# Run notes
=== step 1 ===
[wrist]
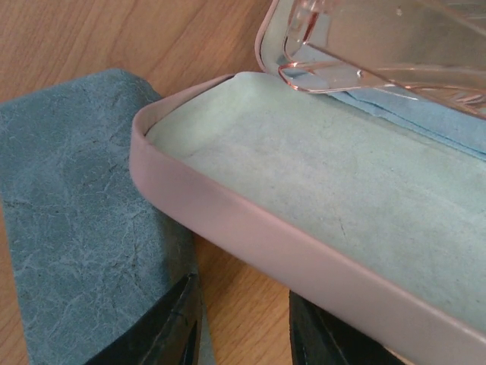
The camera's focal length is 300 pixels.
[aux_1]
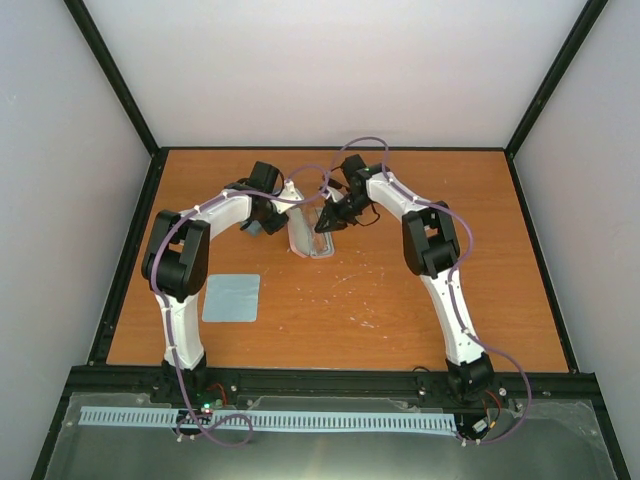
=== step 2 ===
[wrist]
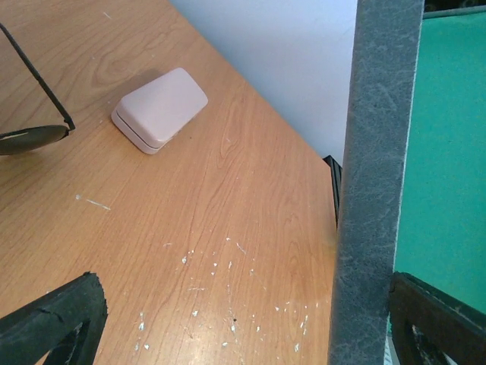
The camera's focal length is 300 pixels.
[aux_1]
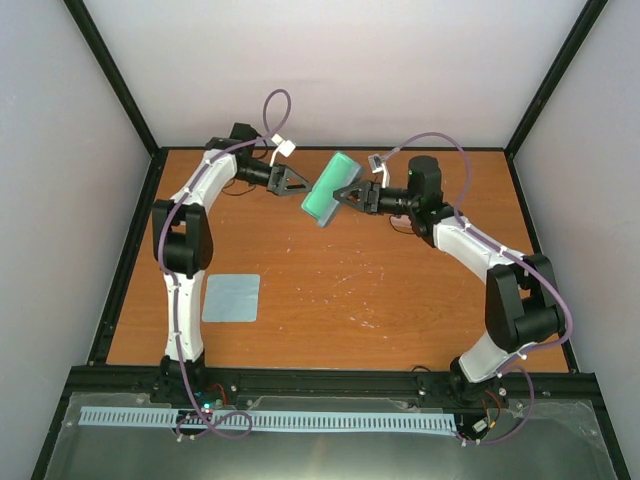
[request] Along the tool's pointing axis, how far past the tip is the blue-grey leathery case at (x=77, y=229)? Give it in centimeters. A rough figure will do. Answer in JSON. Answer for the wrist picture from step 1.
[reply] {"value_cm": 2}
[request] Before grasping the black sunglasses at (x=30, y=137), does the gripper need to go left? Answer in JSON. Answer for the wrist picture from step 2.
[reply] {"value": true}
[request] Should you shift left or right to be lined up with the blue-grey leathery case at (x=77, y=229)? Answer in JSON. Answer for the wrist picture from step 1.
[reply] {"value": "left"}
